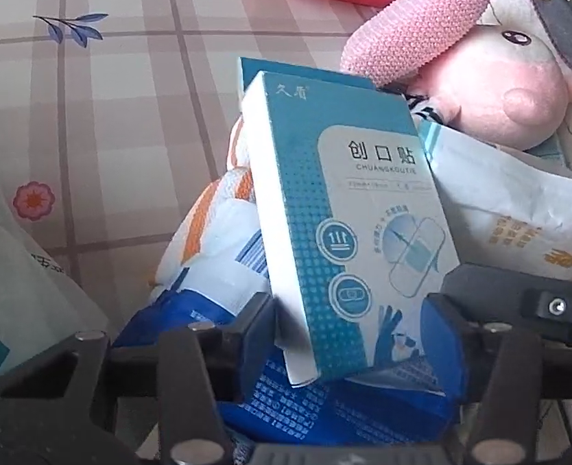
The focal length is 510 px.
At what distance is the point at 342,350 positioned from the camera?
0.140m

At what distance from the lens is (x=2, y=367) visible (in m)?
0.126

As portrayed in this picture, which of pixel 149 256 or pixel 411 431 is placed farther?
pixel 149 256

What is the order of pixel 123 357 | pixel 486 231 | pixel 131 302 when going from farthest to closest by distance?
pixel 131 302, pixel 486 231, pixel 123 357

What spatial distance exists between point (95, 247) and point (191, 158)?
0.073m

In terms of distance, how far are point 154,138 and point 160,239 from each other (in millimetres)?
60

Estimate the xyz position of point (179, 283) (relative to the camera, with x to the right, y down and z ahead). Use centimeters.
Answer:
(-4.0, 1.9, 18.8)

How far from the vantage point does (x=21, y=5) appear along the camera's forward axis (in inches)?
11.29

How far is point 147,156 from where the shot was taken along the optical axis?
0.867ft

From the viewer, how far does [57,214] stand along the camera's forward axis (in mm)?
234

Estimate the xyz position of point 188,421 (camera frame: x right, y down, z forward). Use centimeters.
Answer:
(-1.5, 2.8, 7.1)

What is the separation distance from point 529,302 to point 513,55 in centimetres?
16.6

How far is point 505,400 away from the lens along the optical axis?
2.76 inches

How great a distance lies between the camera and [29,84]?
0.262 m

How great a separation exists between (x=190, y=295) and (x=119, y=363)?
8.2cm

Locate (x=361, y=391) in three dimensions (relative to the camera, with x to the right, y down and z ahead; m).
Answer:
(0.025, 0.055, 0.170)

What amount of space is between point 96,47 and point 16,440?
278 mm

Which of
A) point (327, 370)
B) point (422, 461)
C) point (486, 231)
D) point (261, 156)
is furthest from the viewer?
point (486, 231)

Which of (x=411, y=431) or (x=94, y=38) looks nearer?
(x=411, y=431)

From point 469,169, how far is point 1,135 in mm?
231

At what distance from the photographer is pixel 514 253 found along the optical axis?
18.9cm

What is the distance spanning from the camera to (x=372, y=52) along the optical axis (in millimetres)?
266
